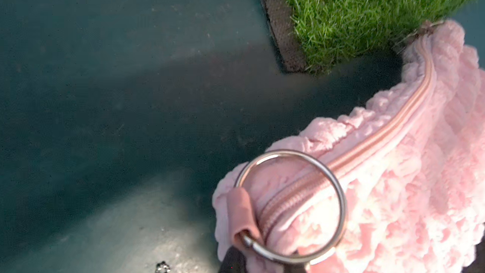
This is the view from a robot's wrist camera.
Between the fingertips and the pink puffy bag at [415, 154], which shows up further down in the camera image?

The fingertips

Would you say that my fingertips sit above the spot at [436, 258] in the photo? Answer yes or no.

Yes

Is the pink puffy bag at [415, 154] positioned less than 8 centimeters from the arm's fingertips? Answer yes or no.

No

